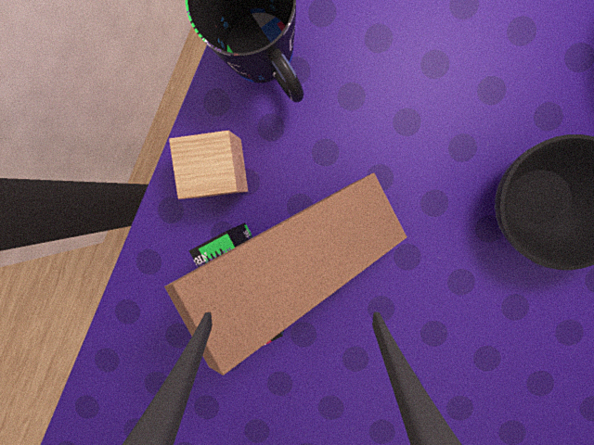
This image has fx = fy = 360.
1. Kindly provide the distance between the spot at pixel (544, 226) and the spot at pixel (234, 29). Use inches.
12.5 inches.
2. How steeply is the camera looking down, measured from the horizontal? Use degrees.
84°.
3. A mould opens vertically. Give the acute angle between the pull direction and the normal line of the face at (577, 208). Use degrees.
41°.
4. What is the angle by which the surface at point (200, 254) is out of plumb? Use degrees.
90°.
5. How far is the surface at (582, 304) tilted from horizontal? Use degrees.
0°.
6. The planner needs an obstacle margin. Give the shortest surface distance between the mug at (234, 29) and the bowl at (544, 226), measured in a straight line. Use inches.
6.5 inches.
